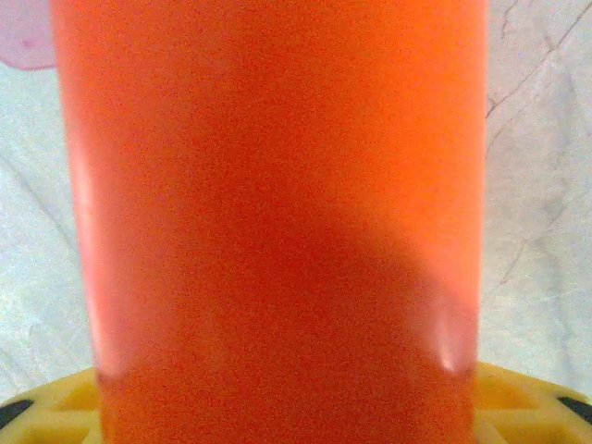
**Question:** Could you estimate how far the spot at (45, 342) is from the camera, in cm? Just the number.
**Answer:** 21.3

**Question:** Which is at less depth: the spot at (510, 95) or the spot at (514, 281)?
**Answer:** spot at (510, 95)

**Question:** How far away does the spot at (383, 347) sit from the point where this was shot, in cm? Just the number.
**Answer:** 4.8

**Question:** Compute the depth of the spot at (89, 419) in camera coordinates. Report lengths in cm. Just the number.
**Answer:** 5.6

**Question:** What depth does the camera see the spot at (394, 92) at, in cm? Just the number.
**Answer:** 4.6

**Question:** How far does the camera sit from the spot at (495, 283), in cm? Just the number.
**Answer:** 10.7

